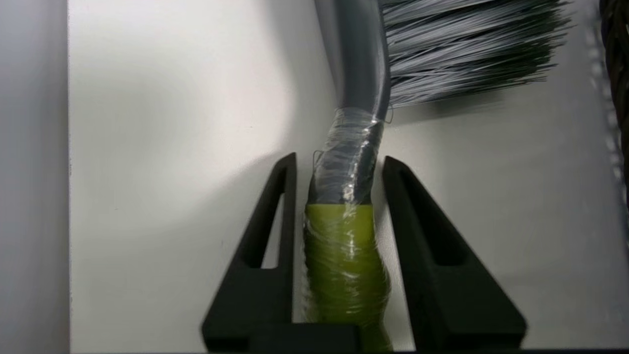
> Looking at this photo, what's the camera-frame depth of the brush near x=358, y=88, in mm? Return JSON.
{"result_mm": 103}
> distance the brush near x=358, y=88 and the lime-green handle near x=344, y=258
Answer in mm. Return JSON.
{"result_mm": 53}
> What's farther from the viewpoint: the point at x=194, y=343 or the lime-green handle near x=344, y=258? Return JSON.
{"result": "point at x=194, y=343"}
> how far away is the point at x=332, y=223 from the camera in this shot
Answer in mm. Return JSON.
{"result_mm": 93}
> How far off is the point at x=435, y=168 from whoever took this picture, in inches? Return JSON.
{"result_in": 5.1}
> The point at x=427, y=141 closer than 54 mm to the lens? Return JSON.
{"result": false}
